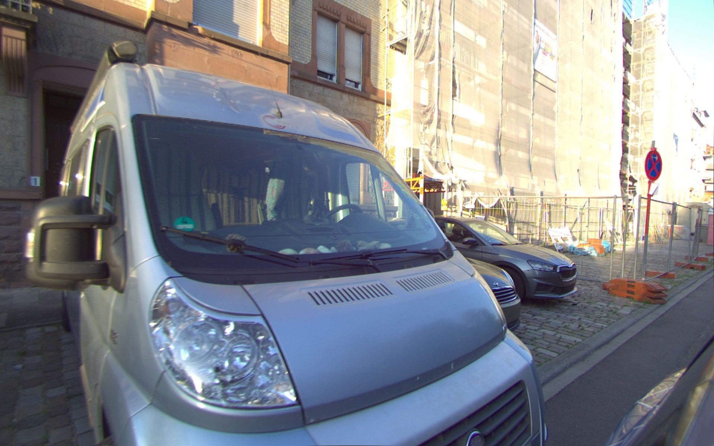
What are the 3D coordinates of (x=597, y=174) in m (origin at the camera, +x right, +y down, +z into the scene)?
(13.19, -2.29, 19.87)

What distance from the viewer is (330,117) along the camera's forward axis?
2.79 metres

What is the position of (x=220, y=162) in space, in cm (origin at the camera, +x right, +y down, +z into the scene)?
(-141, -58, 396)

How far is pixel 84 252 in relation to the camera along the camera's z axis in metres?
1.44

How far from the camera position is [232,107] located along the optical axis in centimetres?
215

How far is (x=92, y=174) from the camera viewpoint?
3625mm

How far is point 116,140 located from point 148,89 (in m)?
0.42

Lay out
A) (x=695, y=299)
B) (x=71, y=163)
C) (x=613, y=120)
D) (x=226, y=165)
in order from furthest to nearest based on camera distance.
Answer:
(x=613, y=120) > (x=695, y=299) > (x=226, y=165) > (x=71, y=163)

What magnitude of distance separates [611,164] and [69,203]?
26.2 m

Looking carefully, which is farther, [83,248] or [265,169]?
[265,169]

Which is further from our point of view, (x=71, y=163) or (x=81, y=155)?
(x=71, y=163)

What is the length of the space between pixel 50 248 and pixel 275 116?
1.38 m

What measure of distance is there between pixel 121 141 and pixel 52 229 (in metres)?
0.91

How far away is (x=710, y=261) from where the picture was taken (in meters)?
13.5

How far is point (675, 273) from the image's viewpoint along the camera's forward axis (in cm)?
984

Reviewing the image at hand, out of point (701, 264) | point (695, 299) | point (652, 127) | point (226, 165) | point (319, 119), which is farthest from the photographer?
point (652, 127)

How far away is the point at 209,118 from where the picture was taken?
2.00 m

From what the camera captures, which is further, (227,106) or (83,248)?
(227,106)

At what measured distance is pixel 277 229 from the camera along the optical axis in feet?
5.65

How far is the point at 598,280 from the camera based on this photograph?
8710 millimetres

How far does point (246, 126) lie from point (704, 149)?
74.1 meters

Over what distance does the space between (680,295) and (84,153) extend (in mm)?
10210

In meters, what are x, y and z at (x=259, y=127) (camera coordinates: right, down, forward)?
(-0.54, -0.52, 2.16)
